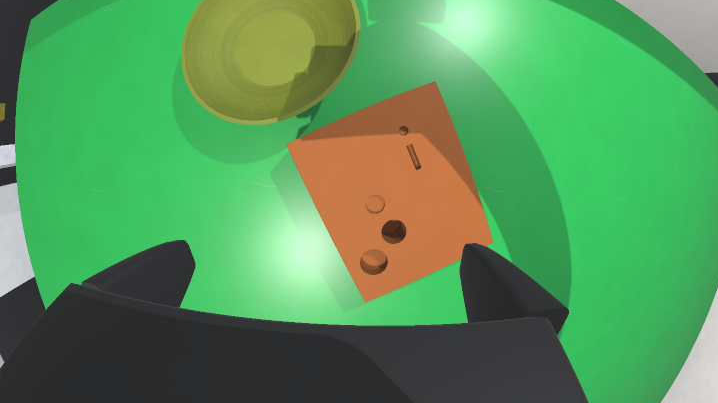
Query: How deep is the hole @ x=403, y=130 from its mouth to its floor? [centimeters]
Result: ~0.4 cm
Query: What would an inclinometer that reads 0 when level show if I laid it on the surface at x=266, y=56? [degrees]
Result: ~0 degrees
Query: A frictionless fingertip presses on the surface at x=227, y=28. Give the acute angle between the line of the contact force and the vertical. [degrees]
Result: ~43 degrees
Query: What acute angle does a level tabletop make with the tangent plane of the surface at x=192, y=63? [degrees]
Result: ~56 degrees
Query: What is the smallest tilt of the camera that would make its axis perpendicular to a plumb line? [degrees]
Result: ~79 degrees
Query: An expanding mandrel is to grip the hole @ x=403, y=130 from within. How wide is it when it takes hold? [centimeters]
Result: ~0.8 cm
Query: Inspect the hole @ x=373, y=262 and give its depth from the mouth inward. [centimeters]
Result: ~1.2 cm
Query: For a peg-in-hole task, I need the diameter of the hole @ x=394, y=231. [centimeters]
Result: ~2.3 cm
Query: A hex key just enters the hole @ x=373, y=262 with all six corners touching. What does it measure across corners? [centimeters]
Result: ~2.6 cm
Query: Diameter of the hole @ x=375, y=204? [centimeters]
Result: ~1.7 cm
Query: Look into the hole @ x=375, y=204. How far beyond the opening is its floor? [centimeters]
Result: ~0.3 cm
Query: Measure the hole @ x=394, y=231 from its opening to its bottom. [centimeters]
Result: ~3.5 cm
